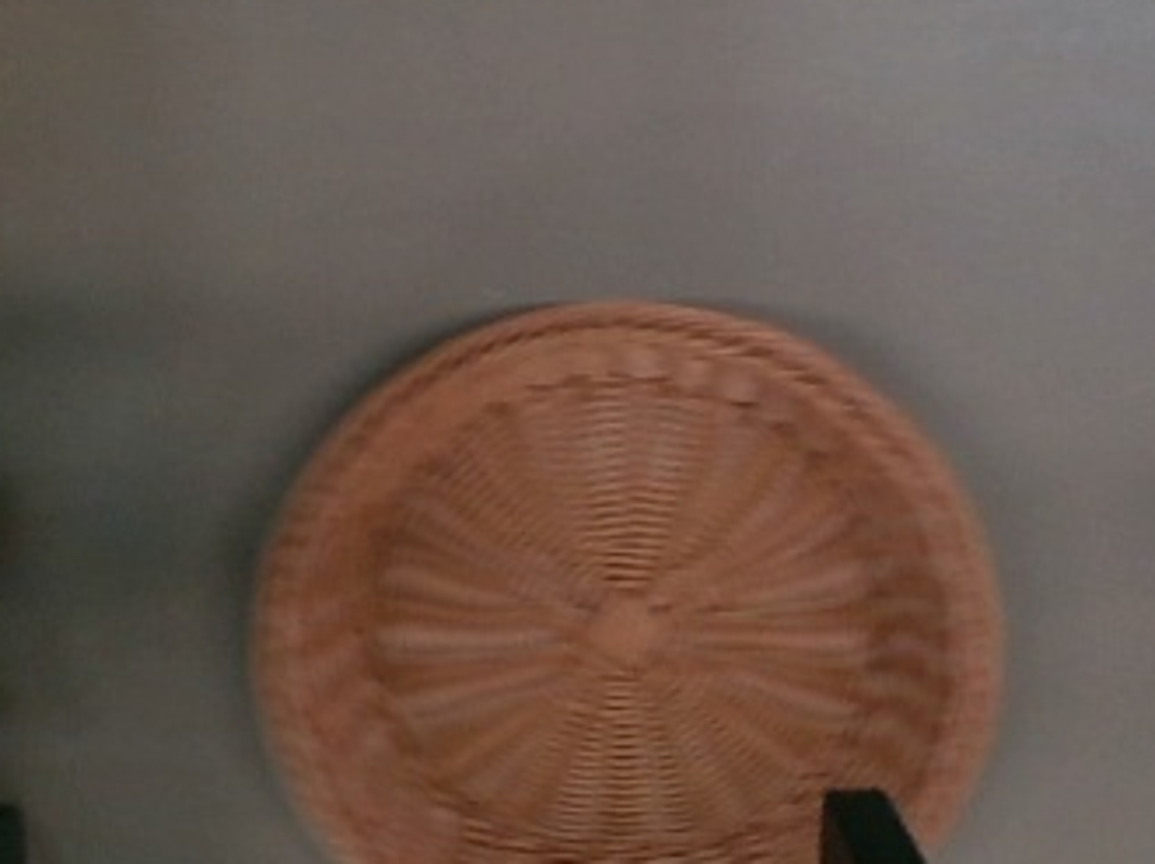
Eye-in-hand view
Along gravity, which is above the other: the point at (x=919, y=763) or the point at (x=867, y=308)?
The point at (x=919, y=763)
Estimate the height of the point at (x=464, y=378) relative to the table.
1.9 inches
